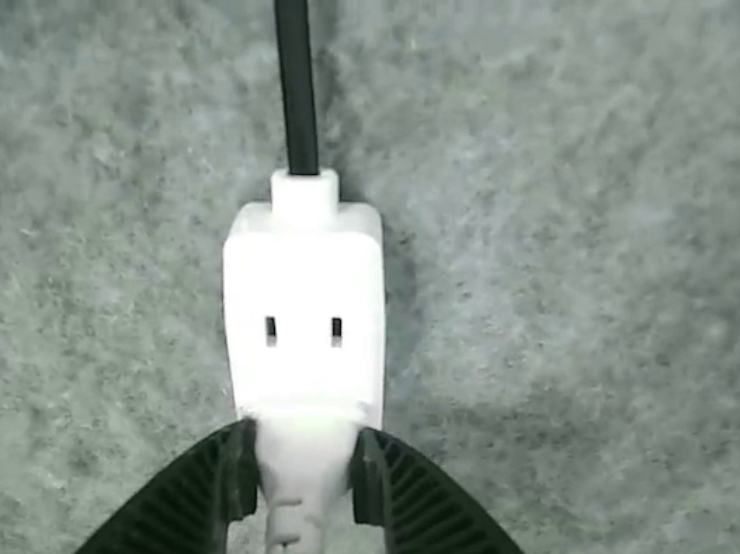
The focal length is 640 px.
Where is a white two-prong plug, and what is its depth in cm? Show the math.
Location: (304, 253)
Edge pixels: (232, 382), (384, 376)
Size in pixels = sqrt((384 - 232)^2 + (382 - 376)^2) = 152 px
Physical size: about 3.0 cm
Depth = focal length * physical size / size in pixels = 640 * 3.0 / 152 = 12.6 cm
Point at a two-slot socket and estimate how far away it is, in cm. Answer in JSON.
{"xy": [270, 319], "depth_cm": 11.9}
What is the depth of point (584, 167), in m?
0.12
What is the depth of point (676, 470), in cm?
15.2
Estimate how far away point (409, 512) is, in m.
0.10
